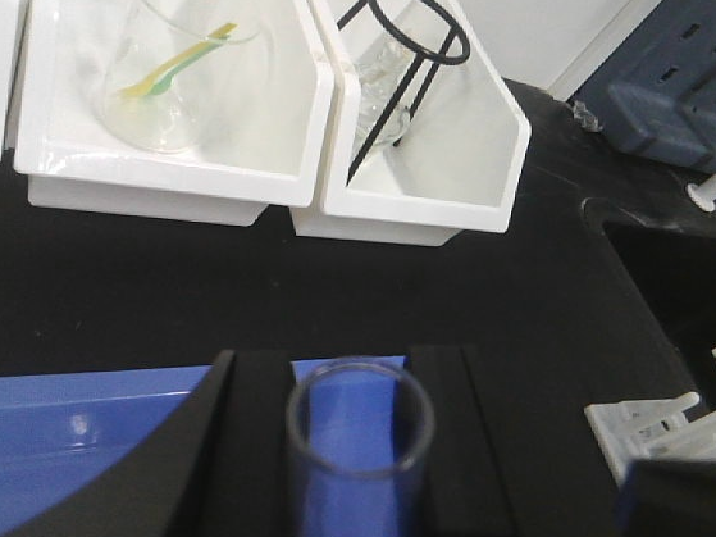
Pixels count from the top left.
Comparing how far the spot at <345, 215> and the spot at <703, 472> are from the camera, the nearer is the spot at <703, 472>.
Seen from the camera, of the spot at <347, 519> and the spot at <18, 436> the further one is the spot at <18, 436>.
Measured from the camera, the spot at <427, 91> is 50 cm away.
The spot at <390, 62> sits 44 cm from the camera.
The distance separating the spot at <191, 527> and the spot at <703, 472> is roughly 12 cm.
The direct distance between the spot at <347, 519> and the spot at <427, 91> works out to 45 cm.
